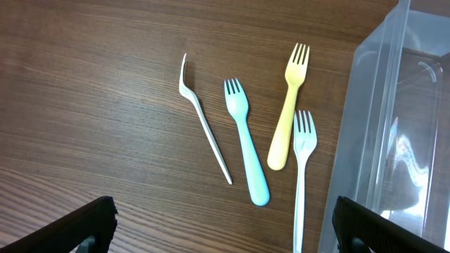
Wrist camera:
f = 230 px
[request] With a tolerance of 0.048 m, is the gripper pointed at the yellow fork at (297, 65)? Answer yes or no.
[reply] no
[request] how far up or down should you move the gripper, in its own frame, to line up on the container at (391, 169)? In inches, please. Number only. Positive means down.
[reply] 3.6
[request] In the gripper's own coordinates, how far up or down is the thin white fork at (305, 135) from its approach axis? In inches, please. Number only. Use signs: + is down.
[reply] 2.1
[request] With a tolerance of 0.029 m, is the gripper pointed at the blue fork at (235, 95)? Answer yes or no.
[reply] yes
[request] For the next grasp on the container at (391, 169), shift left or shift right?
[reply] right
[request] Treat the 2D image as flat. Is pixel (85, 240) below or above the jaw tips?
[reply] below
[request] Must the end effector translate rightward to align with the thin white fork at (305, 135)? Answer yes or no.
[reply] yes
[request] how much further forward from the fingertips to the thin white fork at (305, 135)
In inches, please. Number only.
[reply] 6.4
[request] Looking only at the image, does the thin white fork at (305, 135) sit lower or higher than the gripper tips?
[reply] higher
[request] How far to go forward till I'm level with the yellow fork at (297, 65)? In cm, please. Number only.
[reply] 22.2
